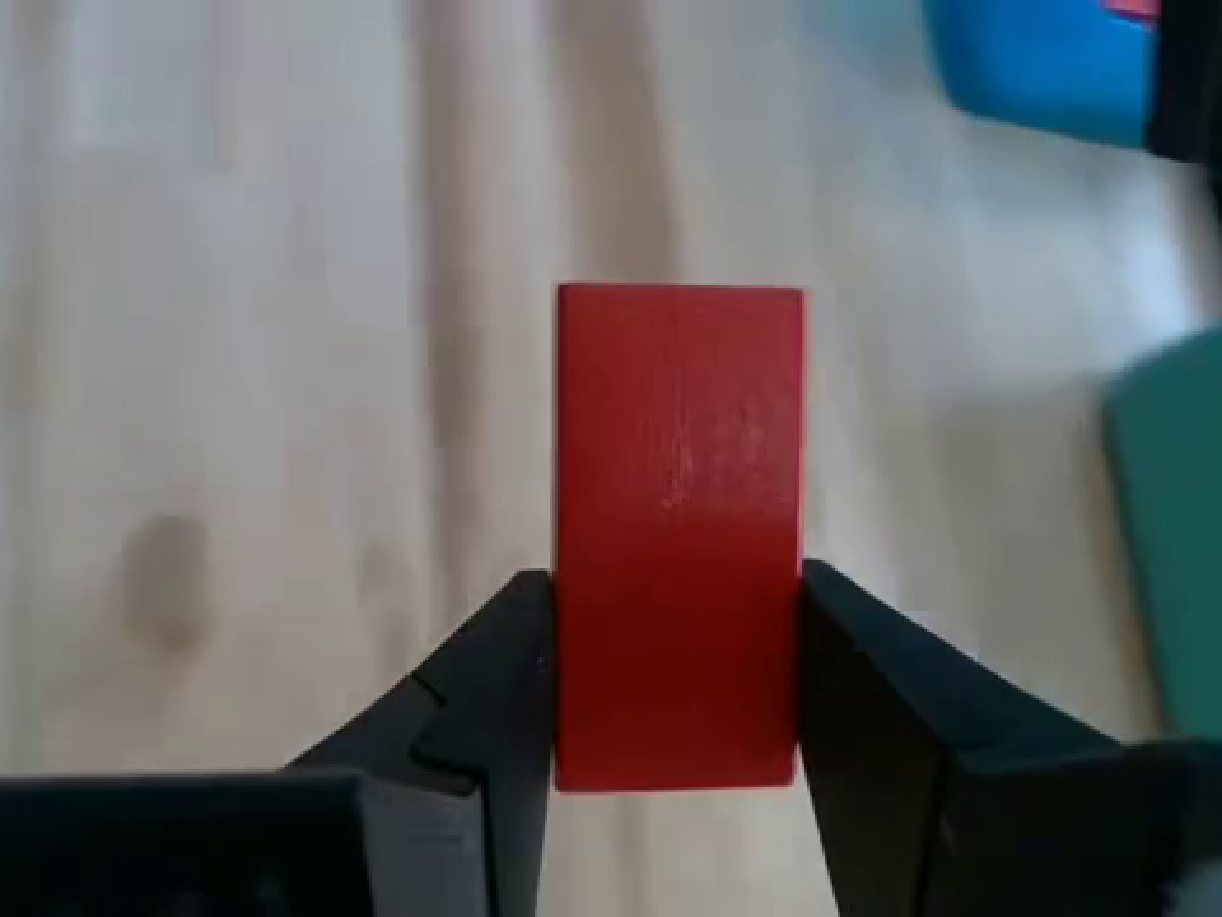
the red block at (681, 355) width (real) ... 1.1 inches
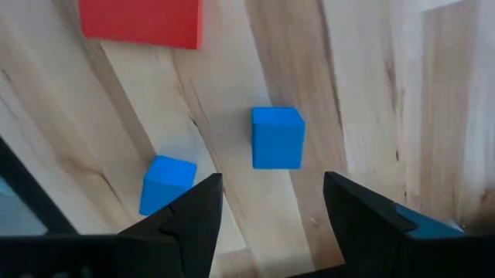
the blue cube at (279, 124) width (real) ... 1.2 inches
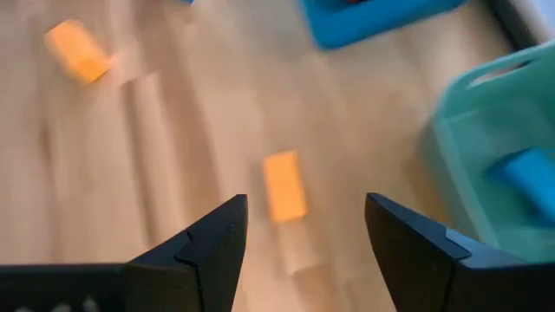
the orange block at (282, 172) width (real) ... 1.3 inches
